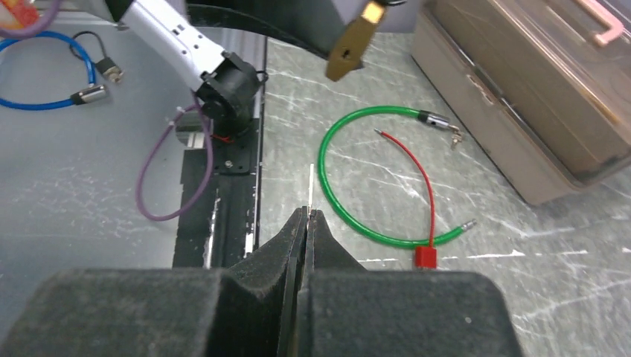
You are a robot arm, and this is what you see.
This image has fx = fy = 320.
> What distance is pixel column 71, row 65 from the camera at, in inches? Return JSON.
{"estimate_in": 24.6}
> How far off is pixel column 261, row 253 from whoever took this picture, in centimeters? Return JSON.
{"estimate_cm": 9.4}
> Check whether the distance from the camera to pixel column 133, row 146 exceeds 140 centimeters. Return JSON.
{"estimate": false}
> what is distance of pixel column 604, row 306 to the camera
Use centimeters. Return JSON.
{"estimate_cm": 49.9}
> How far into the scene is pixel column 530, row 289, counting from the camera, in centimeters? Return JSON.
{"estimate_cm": 50.3}
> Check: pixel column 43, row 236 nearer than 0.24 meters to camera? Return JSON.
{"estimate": false}
